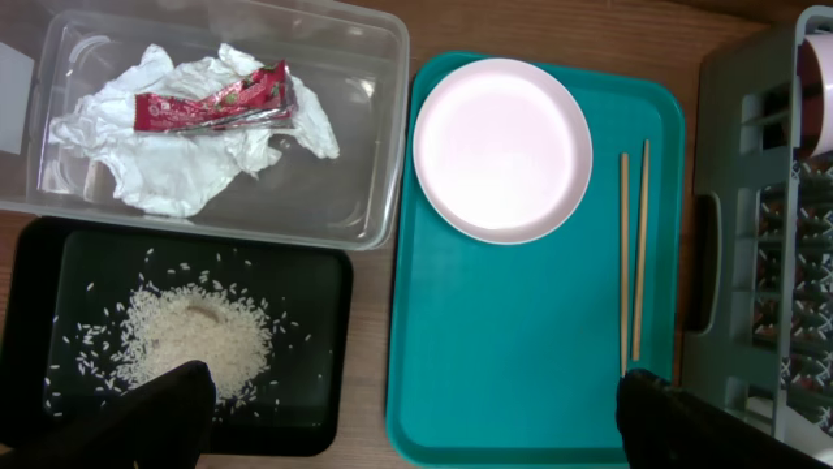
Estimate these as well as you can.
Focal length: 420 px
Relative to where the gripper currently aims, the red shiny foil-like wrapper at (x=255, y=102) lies 141 mm left and 16 mm up.
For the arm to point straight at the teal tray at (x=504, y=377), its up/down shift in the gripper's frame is 251 mm down.
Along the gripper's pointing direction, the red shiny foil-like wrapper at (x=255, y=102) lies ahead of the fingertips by 305 mm.
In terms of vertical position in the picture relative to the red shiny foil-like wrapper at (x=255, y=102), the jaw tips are further down.
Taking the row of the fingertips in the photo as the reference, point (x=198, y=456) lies below it.
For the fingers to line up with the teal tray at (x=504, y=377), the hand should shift 88 mm right.
